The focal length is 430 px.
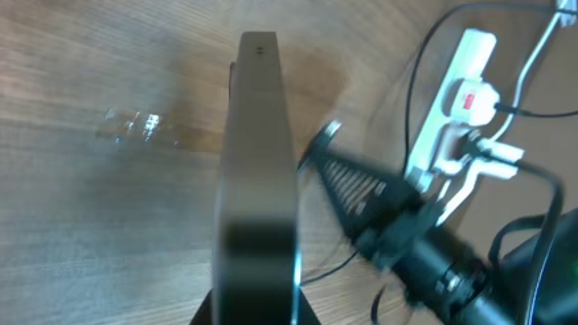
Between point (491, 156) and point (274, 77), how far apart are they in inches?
11.06

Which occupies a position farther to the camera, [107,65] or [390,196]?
[390,196]

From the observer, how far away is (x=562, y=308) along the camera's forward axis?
0.902ft

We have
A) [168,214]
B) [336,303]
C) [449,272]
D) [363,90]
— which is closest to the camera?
[168,214]

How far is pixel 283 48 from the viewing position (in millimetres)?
292

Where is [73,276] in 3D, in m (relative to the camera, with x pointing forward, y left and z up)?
(0.238, 0.124, -0.066)

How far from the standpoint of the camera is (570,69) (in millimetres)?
837

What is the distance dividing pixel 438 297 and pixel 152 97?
237mm

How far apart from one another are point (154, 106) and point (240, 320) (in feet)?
0.636

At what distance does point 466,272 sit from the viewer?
1.005ft

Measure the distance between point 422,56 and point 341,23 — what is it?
0.154 m

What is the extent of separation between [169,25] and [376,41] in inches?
8.34

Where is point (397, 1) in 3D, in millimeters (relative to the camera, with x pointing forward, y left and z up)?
(378, -93, 139)

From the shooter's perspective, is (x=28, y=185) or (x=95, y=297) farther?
(x=95, y=297)

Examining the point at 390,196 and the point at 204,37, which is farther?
the point at 390,196

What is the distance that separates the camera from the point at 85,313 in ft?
0.837

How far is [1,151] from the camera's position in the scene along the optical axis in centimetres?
18.1

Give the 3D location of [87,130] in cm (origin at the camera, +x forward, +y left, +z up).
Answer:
(20.8, 10.1, 1.6)

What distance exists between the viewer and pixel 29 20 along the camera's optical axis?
170 millimetres

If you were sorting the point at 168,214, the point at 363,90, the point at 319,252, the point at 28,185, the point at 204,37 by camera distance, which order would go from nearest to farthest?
the point at 28,185
the point at 204,37
the point at 168,214
the point at 363,90
the point at 319,252

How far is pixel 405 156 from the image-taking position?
53.3 cm

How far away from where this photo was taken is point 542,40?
2.467ft

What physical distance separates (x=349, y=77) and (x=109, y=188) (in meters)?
0.223
